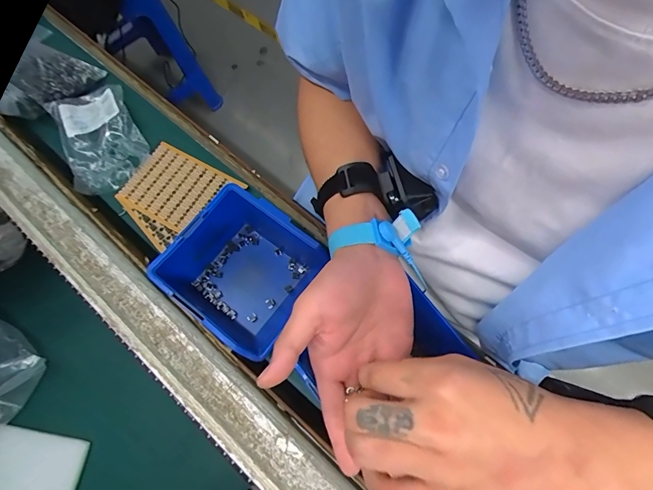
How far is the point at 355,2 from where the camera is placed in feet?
0.79

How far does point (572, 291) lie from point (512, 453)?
0.319 feet

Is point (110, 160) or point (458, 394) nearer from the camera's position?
point (458, 394)

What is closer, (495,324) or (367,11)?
(367,11)

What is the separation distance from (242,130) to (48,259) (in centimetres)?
111.8

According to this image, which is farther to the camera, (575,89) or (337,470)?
(337,470)

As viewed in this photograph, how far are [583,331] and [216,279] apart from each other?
325 mm

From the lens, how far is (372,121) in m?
0.34

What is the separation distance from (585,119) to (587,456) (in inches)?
7.09

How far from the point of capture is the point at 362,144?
367mm

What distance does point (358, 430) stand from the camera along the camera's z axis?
220 millimetres

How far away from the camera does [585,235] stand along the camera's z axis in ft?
0.71

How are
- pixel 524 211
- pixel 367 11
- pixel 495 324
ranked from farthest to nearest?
1. pixel 495 324
2. pixel 524 211
3. pixel 367 11

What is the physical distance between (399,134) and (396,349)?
0.17 metres

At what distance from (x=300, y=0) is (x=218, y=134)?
104.6 cm

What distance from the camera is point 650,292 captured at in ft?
0.61

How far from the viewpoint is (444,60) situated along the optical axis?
226 millimetres

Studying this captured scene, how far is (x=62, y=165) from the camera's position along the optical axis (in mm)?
478

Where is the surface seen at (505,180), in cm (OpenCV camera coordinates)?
(12.0, -4.3, 25.5)

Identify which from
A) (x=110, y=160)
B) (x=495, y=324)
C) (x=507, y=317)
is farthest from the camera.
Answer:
(x=110, y=160)

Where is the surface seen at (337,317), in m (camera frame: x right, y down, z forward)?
(0.008, 0.051, 0.271)

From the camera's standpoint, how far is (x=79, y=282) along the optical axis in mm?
351

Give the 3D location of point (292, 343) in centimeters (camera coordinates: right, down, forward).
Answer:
(-2.3, 6.6, 25.5)
